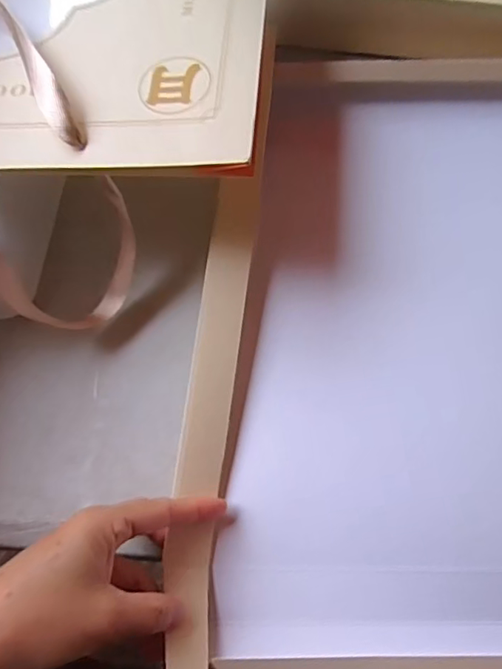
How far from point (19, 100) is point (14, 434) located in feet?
0.697

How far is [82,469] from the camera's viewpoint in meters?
0.358

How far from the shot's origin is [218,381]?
1.135 ft

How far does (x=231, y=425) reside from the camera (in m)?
0.344

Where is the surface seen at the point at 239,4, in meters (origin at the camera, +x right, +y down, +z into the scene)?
(-0.005, -0.208, 0.346)

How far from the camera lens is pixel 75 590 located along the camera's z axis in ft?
0.800

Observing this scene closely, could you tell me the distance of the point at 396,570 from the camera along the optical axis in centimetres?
35.4

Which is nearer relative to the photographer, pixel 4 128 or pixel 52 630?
pixel 52 630

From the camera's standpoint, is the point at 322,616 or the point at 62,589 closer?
the point at 62,589

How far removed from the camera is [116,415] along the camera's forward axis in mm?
371

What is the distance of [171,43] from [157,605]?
1.074ft

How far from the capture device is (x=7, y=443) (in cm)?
37.1

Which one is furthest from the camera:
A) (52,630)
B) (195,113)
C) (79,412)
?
(79,412)

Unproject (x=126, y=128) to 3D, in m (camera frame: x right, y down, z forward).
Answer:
(-0.071, -0.119, 0.325)

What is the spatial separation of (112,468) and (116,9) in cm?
30.2

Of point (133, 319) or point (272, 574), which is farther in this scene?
point (133, 319)

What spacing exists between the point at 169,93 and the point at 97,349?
177 millimetres

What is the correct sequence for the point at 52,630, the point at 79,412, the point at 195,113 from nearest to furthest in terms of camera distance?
the point at 52,630
the point at 195,113
the point at 79,412

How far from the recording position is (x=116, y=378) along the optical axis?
381 mm

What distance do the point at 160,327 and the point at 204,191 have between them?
0.340 ft

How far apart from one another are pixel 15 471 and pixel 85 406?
0.194 ft

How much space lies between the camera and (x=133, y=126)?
1.063ft

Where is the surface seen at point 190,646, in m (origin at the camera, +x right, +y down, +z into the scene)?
(-0.032, 0.169, 0.283)
